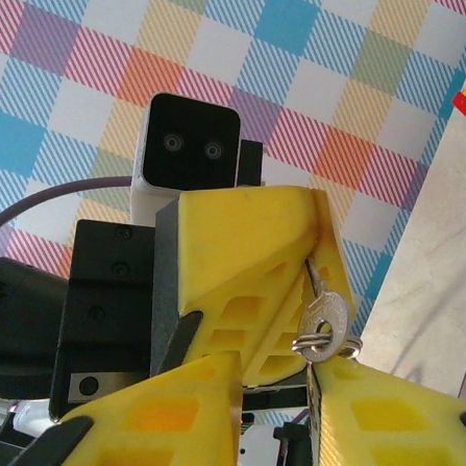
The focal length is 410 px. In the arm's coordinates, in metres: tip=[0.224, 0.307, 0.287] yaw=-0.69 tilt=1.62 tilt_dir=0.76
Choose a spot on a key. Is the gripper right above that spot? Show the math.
Key: pixel (320, 310)
Going straight down, the gripper lands: right of the image
Offset right in the image ~ 0.019 m (measured in the arm's xy plane; from this camera angle, the point appears left of the landing spot)
Offset up in the image ~ 0.000 m
Image right, in the arm's axes = (cos(yaw), sin(yaw)) = (cos(-0.69), sin(-0.69)) = (0.771, -0.637)
Image up, in the arm's axes = (-sin(yaw), cos(yaw)) = (0.637, 0.771)
Move = offset right * image right + offset up * image up = 0.019 * (0.771, -0.637) + 0.000 * (0.637, 0.771) = (0.015, -0.012) m
New position = tip + move = (0.224, 0.307) + (0.015, -0.012) = (0.239, 0.295) m
Length of the move = sqrt(0.015**2 + (-0.012)**2) = 0.019 m
Lined up (within 0.02 m)? 0.019 < 0.02, so yes
